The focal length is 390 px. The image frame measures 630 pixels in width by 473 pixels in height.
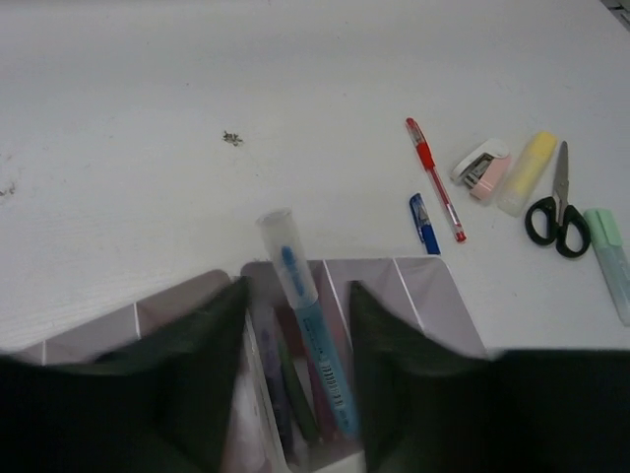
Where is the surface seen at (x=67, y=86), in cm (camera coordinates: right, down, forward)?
(-24.5, -15.7, 38.1)

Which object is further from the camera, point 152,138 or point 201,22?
point 201,22

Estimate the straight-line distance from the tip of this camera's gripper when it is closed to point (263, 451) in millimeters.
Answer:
67

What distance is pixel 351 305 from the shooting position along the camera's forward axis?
0.137 metres

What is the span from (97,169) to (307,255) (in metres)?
0.204

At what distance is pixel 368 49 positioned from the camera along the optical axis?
468 mm

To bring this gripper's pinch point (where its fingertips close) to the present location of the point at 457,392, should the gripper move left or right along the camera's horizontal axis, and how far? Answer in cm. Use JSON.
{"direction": "right", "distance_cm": 2.3}

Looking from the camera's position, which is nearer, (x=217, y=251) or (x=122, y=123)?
(x=217, y=251)

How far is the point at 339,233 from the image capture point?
346mm

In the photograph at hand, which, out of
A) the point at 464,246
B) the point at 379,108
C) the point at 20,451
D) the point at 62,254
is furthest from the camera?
the point at 379,108

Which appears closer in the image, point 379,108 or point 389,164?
point 389,164

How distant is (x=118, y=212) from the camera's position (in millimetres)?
327

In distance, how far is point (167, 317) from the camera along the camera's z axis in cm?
19.3

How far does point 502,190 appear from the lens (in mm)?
392

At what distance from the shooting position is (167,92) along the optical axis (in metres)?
0.395

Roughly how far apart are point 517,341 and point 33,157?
0.451 meters

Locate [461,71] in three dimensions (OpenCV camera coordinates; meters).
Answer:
(0.186, -0.212, 0.473)

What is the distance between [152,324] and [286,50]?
374 mm

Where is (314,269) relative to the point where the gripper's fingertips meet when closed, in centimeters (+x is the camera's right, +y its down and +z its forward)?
(0.7, -0.2, 5.8)

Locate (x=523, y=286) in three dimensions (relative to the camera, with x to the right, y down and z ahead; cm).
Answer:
(19.2, 4.0, 34.6)

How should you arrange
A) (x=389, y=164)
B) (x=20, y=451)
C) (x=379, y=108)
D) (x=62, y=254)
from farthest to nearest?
(x=379, y=108)
(x=389, y=164)
(x=62, y=254)
(x=20, y=451)

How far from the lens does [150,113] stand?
1.245ft

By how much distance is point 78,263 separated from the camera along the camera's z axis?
0.302 m

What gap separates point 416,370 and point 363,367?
45mm

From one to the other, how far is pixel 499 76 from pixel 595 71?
0.149 meters

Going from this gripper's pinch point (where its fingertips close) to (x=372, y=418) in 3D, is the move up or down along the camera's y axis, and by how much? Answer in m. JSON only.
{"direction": "down", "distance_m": 0.026}

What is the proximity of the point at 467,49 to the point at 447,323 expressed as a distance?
0.397 metres
